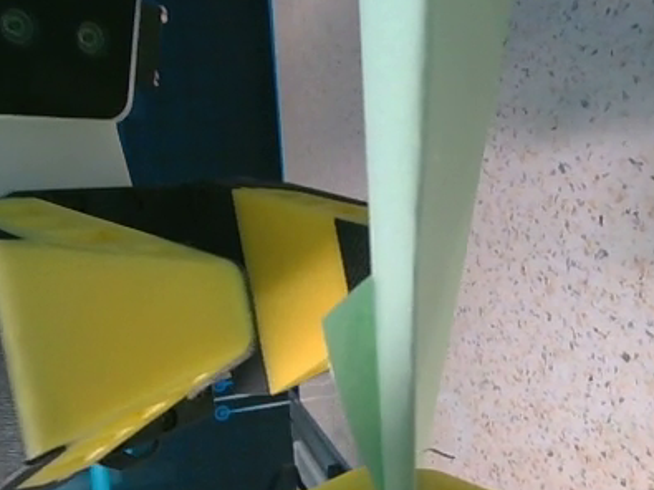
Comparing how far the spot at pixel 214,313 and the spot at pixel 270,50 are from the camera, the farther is the spot at pixel 270,50.
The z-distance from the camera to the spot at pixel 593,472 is 23.7 cm.
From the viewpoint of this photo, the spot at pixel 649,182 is 19.7 cm away.
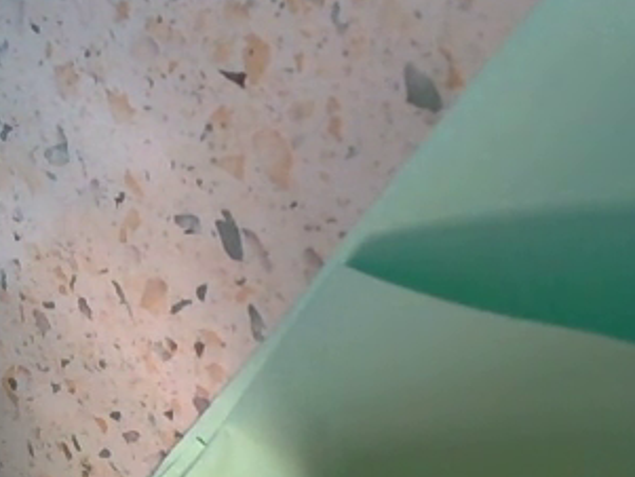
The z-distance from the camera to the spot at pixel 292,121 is 7.8 cm.
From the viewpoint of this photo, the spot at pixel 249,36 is 7.8 cm away.
